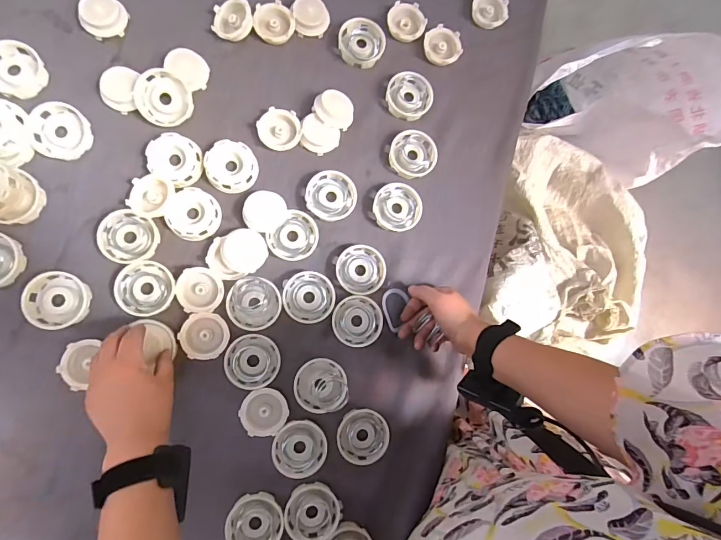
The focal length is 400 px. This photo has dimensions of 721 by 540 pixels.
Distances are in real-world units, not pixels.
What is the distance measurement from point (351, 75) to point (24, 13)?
0.40 m

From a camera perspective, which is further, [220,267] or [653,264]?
[653,264]

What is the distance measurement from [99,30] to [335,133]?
0.30 meters

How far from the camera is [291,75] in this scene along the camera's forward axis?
0.52m

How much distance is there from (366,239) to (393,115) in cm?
17.3

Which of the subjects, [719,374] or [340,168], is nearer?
[719,374]

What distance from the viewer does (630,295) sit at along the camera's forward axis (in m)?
0.57

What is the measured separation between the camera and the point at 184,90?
469 millimetres

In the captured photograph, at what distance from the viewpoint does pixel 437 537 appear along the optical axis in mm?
274

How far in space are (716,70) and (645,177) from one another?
0.541 feet

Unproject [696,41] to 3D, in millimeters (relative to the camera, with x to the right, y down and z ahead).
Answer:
(500, -341, 588)

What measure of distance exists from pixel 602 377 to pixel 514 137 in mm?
360

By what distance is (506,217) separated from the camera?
589 millimetres

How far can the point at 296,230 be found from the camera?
48.7 centimetres

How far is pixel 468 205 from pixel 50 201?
19.77 inches

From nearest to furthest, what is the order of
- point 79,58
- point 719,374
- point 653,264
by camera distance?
point 719,374 → point 79,58 → point 653,264

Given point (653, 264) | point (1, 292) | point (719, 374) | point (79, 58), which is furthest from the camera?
point (653, 264)

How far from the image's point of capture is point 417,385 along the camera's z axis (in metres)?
0.49

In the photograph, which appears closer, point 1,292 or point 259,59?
point 1,292

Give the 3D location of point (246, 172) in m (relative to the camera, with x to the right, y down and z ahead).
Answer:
(-0.136, -0.117, 0.473)

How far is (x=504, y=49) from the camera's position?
1.822ft

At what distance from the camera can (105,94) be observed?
459 mm

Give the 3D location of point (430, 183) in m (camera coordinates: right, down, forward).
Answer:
(0.093, -0.115, 0.520)
